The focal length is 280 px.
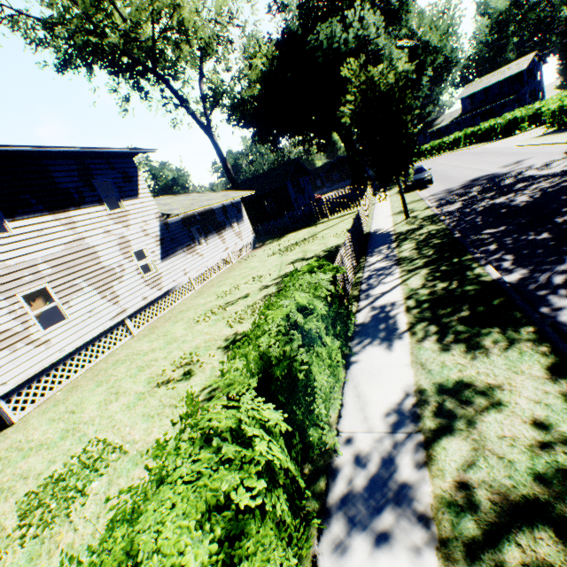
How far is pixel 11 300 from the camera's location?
9430 mm

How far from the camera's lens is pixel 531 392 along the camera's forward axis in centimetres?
363

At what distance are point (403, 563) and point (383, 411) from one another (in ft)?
5.83

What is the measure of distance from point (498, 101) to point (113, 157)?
64330 mm

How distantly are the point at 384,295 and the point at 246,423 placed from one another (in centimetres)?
583

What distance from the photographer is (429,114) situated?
1236 centimetres

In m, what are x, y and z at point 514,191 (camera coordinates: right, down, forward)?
(10.16, -4.04, 12.48)

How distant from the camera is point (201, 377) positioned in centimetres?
730

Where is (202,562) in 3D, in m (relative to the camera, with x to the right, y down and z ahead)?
(-0.52, 1.79, 1.82)

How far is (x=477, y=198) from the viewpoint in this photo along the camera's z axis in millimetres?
13750

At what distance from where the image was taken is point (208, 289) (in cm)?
1678

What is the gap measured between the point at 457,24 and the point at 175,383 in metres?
44.5

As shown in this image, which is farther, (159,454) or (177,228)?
(177,228)

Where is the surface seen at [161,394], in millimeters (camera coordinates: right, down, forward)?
(-3115, 2843, 7250)

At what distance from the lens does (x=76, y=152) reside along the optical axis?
11.8 metres

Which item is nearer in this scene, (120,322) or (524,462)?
(524,462)

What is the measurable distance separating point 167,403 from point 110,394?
2874mm

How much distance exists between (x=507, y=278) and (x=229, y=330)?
7.79m

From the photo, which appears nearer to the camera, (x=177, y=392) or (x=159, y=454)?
(x=159, y=454)

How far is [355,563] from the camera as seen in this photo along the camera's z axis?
2707mm

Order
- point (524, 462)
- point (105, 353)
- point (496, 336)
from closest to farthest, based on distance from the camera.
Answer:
point (524, 462)
point (496, 336)
point (105, 353)

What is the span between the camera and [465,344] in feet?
15.9

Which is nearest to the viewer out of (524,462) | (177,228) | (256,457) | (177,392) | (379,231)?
(256,457)
